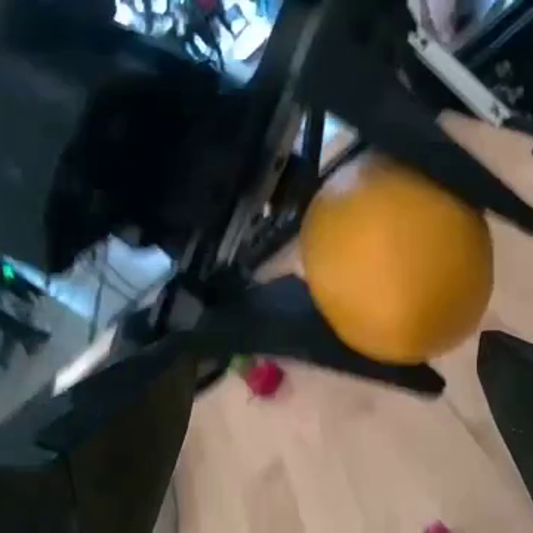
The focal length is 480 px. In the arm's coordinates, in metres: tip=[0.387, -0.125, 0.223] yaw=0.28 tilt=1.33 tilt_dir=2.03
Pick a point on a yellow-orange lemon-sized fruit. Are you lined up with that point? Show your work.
Yellow-orange lemon-sized fruit: pixel (396, 265)
Where the gripper would land if lowered vertically: below the picture
Offset right in the picture ≈ 0.017 m
Offset up in the picture ≈ 0.021 m
Picture right, in the arm's axes = (cos(yaw), sin(yaw)) = (cos(0.28), sin(0.28)) = (0.961, 0.276)
Picture up, in the arm's axes = (-sin(yaw), cos(yaw)) = (-0.276, 0.961)
Move = offset right * picture right + offset up * picture up = 0.017 * (0.961, 0.276) + 0.021 * (-0.276, 0.961) = (0.011, 0.025) m
New position = tip + move = (0.387, -0.125) + (0.011, 0.025) = (0.398, -0.100) m
Distance to move = sqrt(0.011^2 + 0.025^2) = 0.027 m
Lined up (within 0.02 m)? 0.027 >= 0.02, so no
